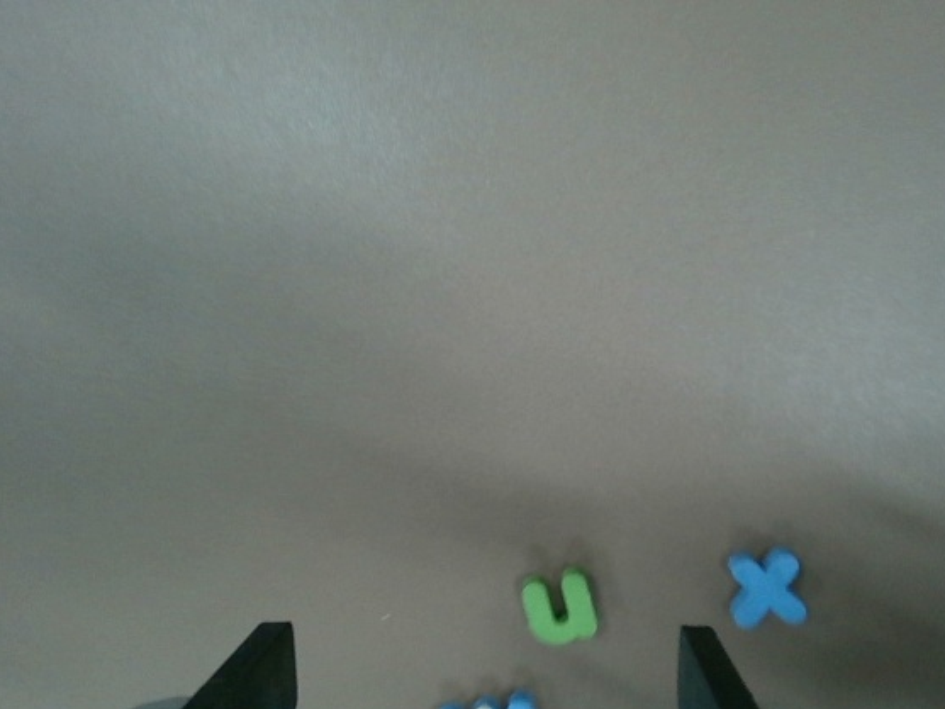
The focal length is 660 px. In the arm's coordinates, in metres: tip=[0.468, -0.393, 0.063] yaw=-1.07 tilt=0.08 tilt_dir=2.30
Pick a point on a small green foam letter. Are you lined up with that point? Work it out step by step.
Small green foam letter: at (550, 628)
Going straight down, the gripper lands at: (515, 566)
Gap right in the image ≈ 0.013 m
Gap up in the image ≈ -0.020 m
Image right, in the arm's axes = (cos(yaw), sin(yaw)) = (cos(-1.07), sin(-1.07)) = (0.480, -0.877)
Image up, in the arm's axes = (-sin(yaw), cos(yaw)) = (0.877, 0.480)
Move = gap right · image right + gap up · image up = 0.013 · (0.480, -0.877) + (-0.020) · (0.877, 0.480) = (-0.011, -0.021) m
Target = tip + move = (0.468, -0.393) + (-0.011, -0.021) = (0.457, -0.414) m
Length of the move = √((-0.011)² + (-0.021)²) = 0.024 m
Lined up (within 0.02 m)? 0.024 ≥ 0.02, so no
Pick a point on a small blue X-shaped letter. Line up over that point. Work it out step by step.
Small blue X-shaped letter: at (766, 592)
Going straight down, the gripper lands at: (515, 566)
Gap right in the image ≈ 0.087 m
Gap up in the image ≈ -0.006 m
Image right, in the arm's axes = (cos(yaw), sin(yaw)) = (cos(-1.07), sin(-1.07)) = (0.480, -0.877)
Image up, in the arm's axes = (-sin(yaw), cos(yaw)) = (0.877, 0.480)
Move = gap right · image right + gap up · image up = 0.087 · (0.480, -0.877) + (-0.006) · (0.877, 0.480) = (0.036, -0.079) m
Target = tip + move = (0.468, -0.393) + (0.036, -0.079) = (0.504, -0.472) m
Length of the move = √(0.036² + (-0.079)²) = 0.087 m
Lined up before the move (within 0.02 m)? 0.087 ≥ 0.02, so no
